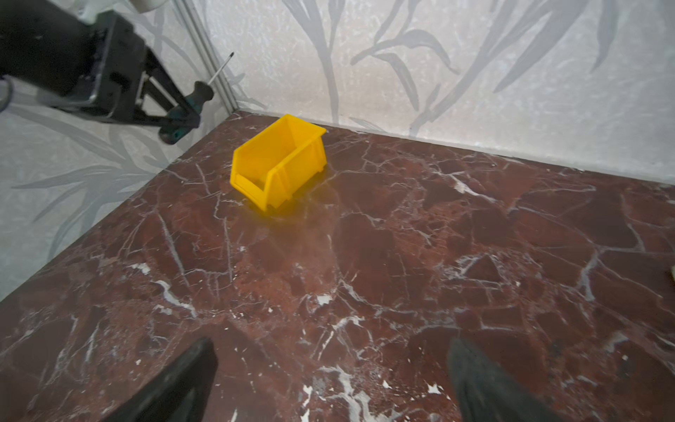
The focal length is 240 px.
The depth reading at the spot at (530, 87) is 387 mm.
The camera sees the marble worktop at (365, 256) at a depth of 363 mm.
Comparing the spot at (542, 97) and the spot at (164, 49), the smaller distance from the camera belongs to the spot at (542, 97).
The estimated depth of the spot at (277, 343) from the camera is 309 mm.
